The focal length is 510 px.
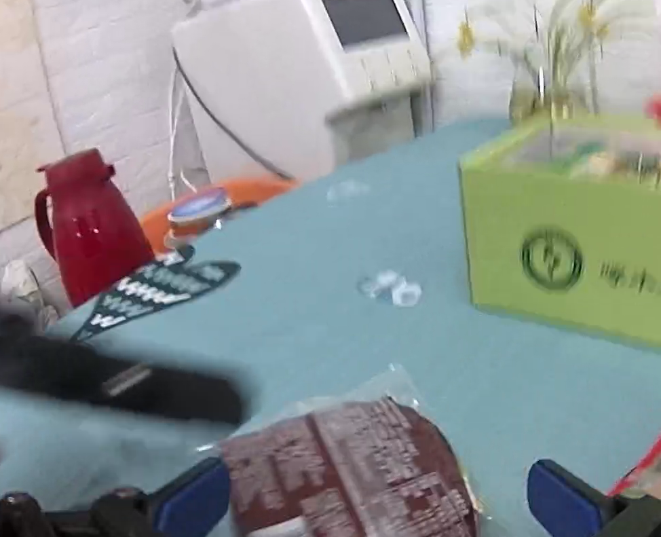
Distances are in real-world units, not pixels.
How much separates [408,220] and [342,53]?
0.388 meters

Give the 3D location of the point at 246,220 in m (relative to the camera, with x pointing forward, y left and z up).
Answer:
(0.525, 0.088, 0.051)

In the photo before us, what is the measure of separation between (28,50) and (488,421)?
1.039 metres

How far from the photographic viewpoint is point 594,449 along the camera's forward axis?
181mm

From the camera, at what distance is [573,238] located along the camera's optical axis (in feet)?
0.769

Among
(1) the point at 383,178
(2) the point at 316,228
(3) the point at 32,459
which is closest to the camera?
(3) the point at 32,459

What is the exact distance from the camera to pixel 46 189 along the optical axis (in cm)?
59.2

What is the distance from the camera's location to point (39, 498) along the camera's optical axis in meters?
0.220

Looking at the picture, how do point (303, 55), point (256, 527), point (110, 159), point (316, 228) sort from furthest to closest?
1. point (110, 159)
2. point (303, 55)
3. point (316, 228)
4. point (256, 527)

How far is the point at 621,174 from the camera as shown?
10.40 inches

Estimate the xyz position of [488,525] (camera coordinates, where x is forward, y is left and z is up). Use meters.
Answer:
(0.164, -0.058, -0.095)

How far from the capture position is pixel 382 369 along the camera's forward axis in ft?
0.859

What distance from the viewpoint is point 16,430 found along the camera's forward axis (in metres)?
0.279

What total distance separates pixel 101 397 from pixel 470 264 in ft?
0.725

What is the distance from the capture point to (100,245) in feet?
1.916

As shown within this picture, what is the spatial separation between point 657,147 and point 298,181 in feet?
2.076

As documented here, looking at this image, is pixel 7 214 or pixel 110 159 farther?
pixel 110 159

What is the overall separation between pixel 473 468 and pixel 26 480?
24.5 cm

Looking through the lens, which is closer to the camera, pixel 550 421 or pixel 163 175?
pixel 550 421

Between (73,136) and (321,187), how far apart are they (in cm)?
65.4

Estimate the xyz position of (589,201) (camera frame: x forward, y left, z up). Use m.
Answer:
(0.220, -0.122, 0.036)

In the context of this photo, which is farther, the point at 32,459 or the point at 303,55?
the point at 303,55

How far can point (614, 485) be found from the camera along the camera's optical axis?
0.162 metres
